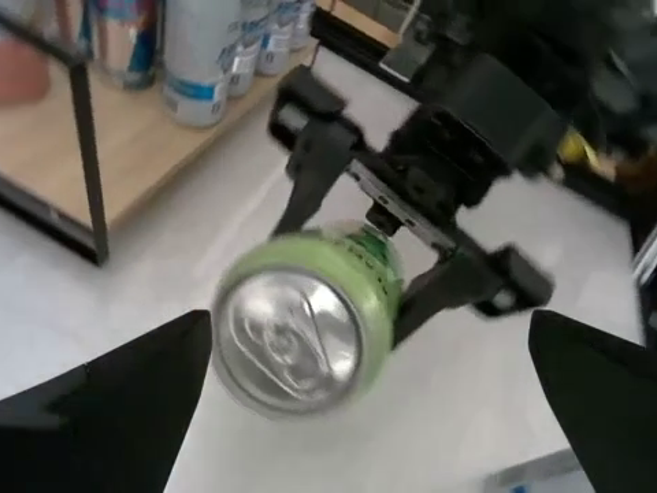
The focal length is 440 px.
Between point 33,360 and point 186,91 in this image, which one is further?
point 186,91

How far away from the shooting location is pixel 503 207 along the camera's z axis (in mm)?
574

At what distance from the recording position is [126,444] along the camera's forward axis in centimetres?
7.1

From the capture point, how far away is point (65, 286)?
0.321 m

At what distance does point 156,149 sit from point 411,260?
26.3 centimetres

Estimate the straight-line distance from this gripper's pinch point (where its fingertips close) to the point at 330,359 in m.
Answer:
0.029

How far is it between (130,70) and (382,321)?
351mm

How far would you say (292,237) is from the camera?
151 mm

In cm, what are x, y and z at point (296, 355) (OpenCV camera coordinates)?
(-1.0, 3.3, 13.3)

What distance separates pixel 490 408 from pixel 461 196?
0.788 feet

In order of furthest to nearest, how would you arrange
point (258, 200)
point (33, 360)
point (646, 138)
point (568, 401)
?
1. point (646, 138)
2. point (258, 200)
3. point (33, 360)
4. point (568, 401)

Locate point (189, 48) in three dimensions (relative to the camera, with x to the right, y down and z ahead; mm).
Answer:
(-106, -151, 336)

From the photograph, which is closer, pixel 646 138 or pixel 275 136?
pixel 275 136

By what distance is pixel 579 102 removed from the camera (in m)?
0.194

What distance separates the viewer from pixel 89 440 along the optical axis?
2.45 inches

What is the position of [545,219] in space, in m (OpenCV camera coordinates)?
(0.289, -0.036, 0.591)

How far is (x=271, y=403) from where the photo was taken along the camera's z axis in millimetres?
136

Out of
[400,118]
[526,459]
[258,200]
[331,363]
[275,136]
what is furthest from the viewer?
[400,118]

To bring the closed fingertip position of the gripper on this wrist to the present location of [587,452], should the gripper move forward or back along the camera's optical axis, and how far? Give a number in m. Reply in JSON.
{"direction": "back", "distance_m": 0.024}

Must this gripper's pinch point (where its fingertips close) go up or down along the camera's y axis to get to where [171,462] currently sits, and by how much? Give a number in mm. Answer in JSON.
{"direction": "down", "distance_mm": 23}

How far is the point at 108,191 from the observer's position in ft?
1.069

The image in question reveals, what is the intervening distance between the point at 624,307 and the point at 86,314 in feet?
1.911

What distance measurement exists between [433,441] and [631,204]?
0.537 meters

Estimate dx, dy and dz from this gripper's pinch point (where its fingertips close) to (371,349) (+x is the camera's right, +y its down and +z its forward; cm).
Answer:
(0.4, 1.2, 2.6)

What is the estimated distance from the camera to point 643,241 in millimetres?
619

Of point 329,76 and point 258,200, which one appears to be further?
point 329,76

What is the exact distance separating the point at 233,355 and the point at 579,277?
1.735ft
